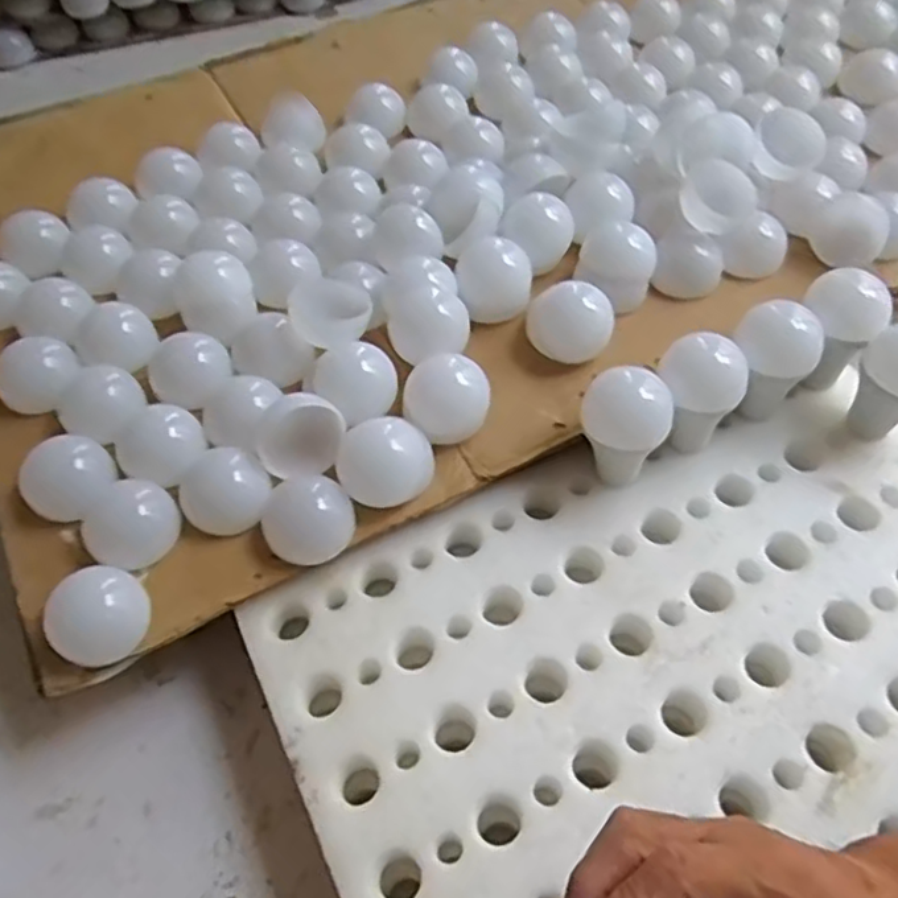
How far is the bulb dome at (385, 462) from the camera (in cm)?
58.0
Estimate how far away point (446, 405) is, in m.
0.588
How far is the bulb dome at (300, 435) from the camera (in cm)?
57.7
